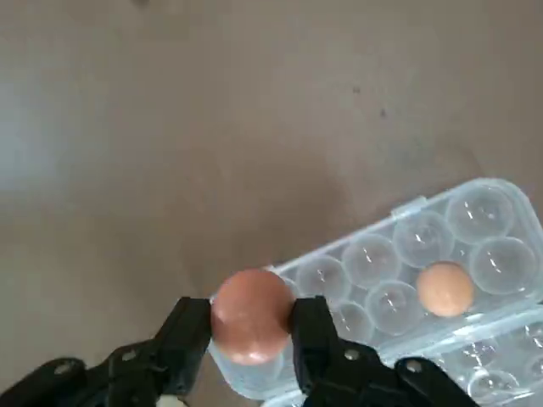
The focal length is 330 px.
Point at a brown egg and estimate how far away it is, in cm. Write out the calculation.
Position in the image: (251, 305)
Endpoints: (244, 364), (257, 270)
Size in the image = √((257 − 244)² + (364 − 270)²) = 95 px
True size ≈ 3.6 cm
Distance from the camera = focal length × true size / size in the image = 330 × 3.6 / 95 = 12.5 cm
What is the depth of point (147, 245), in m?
0.362
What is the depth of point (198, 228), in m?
0.348
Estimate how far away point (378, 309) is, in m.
0.302
